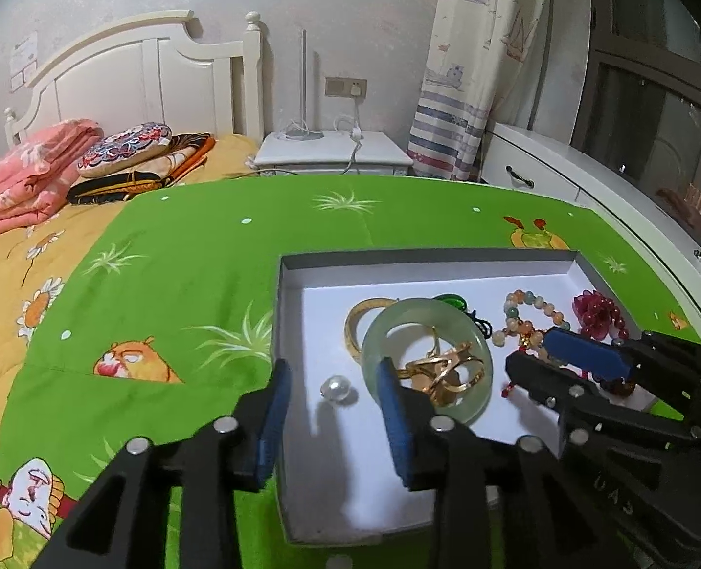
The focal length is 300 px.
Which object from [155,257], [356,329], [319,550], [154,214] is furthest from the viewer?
[154,214]

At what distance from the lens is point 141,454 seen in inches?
2.23

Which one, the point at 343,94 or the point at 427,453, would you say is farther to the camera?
the point at 343,94

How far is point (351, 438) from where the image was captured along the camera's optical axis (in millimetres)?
142

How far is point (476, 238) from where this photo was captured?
0.30 metres

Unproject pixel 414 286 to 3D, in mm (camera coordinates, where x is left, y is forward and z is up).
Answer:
(-49, 228, -2)

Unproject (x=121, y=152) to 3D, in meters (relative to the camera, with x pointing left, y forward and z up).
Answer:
(0.717, 0.683, 0.428)

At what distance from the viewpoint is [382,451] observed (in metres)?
0.14

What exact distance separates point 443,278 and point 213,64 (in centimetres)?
127.2

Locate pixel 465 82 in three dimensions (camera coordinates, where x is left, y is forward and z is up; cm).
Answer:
(-40.2, 81.3, 69.2)

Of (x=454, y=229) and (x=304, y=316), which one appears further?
(x=454, y=229)

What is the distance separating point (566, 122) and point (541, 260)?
998 millimetres

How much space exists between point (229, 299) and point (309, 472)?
0.444ft

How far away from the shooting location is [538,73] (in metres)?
0.66

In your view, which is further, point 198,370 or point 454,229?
point 454,229

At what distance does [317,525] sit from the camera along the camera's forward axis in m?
0.11

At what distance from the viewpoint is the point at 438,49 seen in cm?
80.1

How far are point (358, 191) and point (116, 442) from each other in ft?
1.15

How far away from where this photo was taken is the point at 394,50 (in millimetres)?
998

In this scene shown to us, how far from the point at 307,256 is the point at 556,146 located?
2.830ft

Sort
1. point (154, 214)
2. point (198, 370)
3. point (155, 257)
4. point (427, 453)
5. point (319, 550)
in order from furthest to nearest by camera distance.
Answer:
1. point (154, 214)
2. point (155, 257)
3. point (198, 370)
4. point (319, 550)
5. point (427, 453)

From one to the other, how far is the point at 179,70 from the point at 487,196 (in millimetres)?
1271

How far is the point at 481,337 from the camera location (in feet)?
0.55
